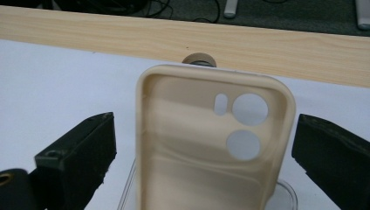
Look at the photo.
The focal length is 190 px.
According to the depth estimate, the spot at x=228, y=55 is 0.26m from the camera.
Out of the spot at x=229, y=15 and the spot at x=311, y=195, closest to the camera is the spot at x=311, y=195.
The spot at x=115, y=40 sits 0.29m from the camera.
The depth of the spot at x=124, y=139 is 0.21m.
